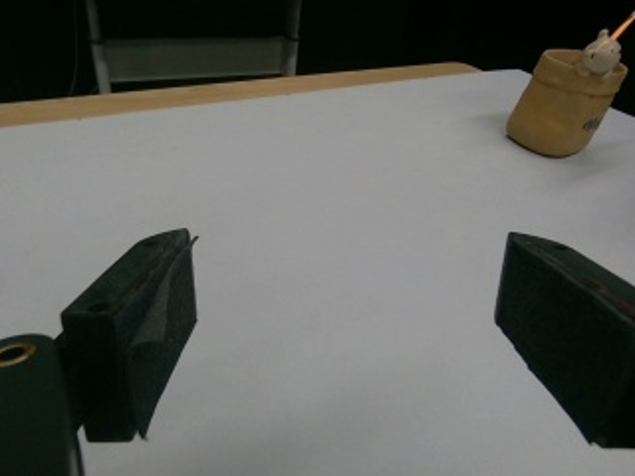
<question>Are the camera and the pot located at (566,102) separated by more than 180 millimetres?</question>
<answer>yes</answer>
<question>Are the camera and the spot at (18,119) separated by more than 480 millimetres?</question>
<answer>no</answer>
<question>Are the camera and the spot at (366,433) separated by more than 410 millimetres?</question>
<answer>no</answer>
